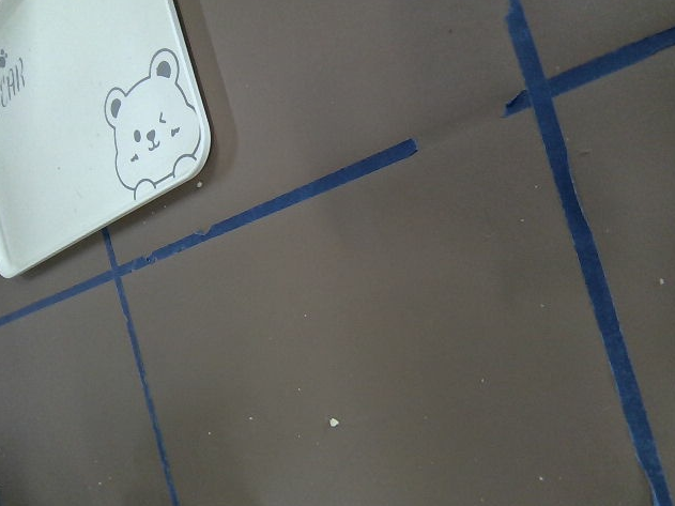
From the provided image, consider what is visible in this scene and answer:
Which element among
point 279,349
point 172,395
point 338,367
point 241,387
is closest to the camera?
point 338,367

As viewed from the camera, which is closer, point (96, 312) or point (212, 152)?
point (212, 152)

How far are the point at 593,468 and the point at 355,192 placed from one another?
0.677ft

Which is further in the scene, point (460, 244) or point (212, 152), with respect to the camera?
point (212, 152)

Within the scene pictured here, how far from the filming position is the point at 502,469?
0.949ft

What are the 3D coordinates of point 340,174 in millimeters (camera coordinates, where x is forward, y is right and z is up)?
(327, 2, 52)

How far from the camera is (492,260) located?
279mm

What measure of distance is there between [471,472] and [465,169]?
0.595ft

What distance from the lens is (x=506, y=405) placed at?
0.932 ft

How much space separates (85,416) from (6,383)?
0.174 meters

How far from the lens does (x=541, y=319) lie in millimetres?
268

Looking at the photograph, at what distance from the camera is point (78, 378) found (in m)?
0.530

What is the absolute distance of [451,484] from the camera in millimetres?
308

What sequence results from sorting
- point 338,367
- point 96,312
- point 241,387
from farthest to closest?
point 96,312 > point 241,387 > point 338,367

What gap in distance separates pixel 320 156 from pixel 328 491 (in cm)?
24.0

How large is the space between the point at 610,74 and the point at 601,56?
0.033 ft

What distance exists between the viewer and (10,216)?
0.567m

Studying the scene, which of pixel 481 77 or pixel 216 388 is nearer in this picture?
pixel 481 77

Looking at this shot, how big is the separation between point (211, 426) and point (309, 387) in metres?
0.118

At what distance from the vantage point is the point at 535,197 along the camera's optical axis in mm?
263

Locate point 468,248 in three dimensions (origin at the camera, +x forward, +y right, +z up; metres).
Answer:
(0.286, 0.075, 0.002)

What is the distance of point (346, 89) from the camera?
1.041 feet

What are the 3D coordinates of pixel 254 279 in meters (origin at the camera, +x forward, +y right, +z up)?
(0.378, -0.064, -0.020)
